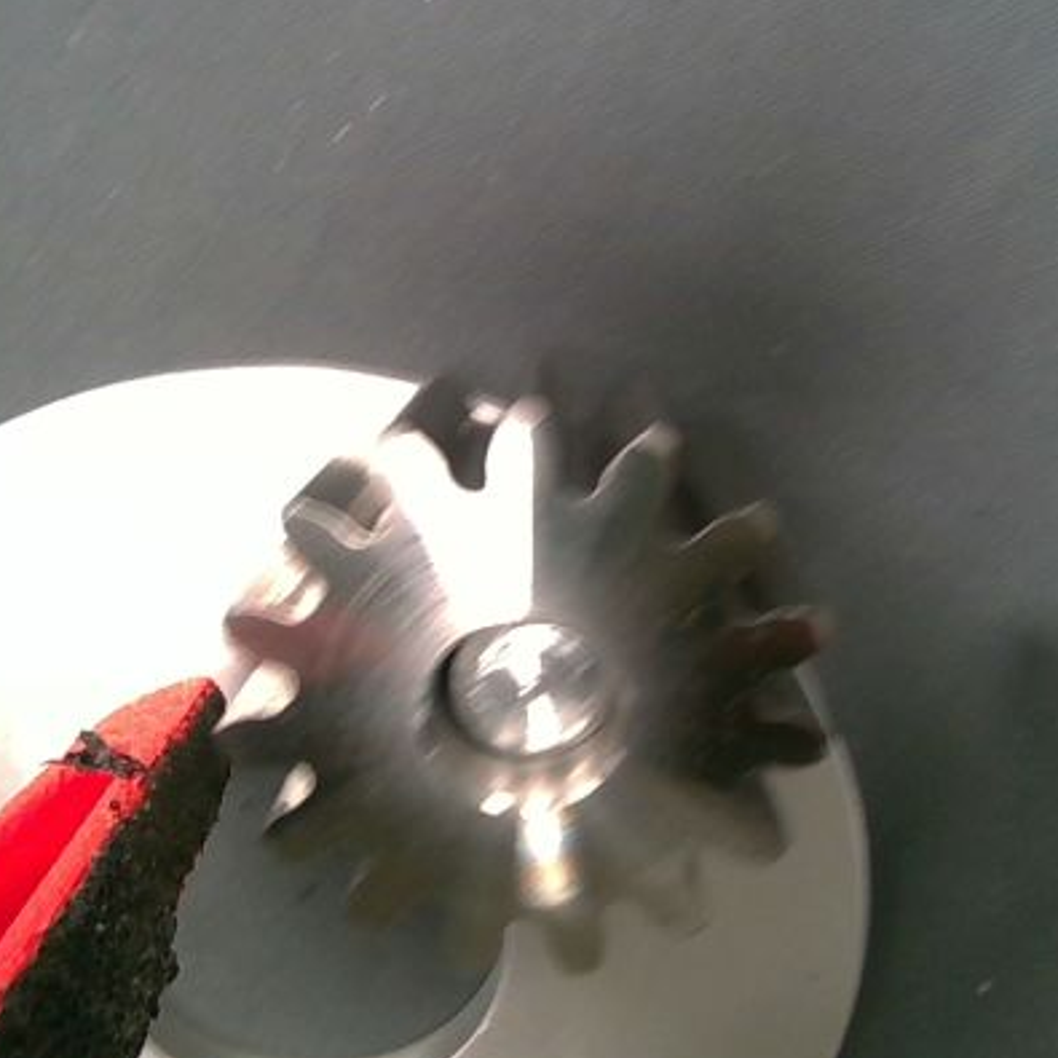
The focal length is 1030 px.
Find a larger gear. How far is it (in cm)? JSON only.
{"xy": [512, 697], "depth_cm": 8.5}
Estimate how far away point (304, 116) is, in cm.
10.3
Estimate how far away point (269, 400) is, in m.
0.102
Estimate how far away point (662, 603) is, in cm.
8.2
